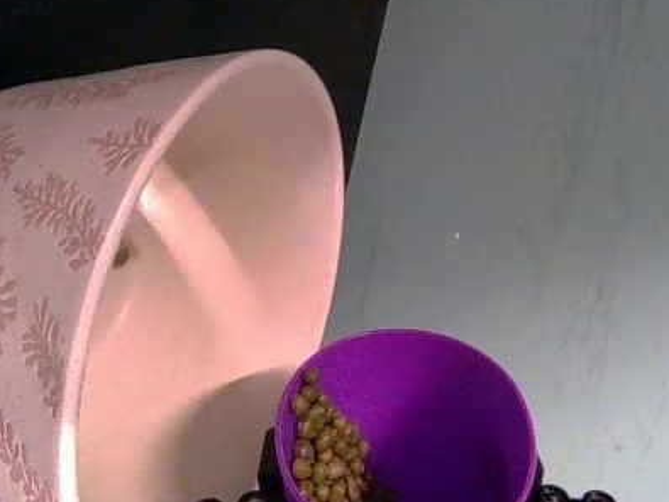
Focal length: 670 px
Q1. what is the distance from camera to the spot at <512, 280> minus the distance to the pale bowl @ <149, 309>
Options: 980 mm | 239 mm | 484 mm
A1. 484 mm

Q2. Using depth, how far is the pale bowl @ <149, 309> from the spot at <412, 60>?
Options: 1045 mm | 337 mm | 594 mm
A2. 594 mm

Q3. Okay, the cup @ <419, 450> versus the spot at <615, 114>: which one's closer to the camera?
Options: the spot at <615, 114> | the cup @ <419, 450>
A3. the cup @ <419, 450>

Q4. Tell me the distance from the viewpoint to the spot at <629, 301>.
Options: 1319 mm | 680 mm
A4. 680 mm

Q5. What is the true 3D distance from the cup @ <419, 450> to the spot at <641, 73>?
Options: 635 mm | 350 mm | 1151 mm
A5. 635 mm

